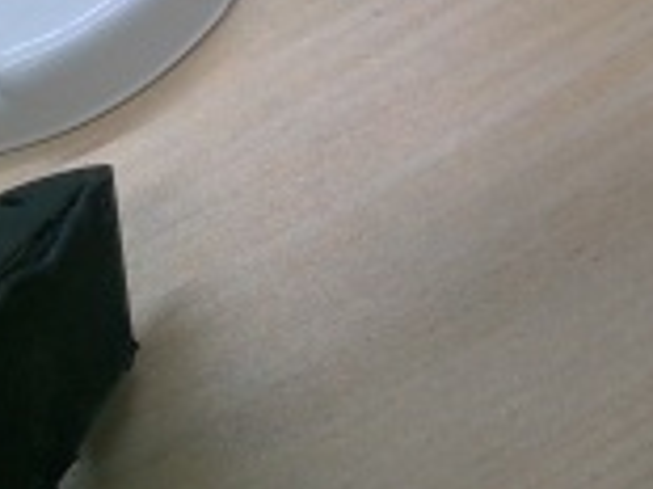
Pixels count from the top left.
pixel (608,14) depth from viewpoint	4.7 inches
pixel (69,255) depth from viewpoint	3.2 inches
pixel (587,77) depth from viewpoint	4.5 inches
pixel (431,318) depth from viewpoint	4.1 inches
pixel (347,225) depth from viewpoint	4.4 inches
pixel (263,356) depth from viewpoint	4.1 inches
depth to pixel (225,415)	4.1 inches
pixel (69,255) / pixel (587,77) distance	2.7 inches
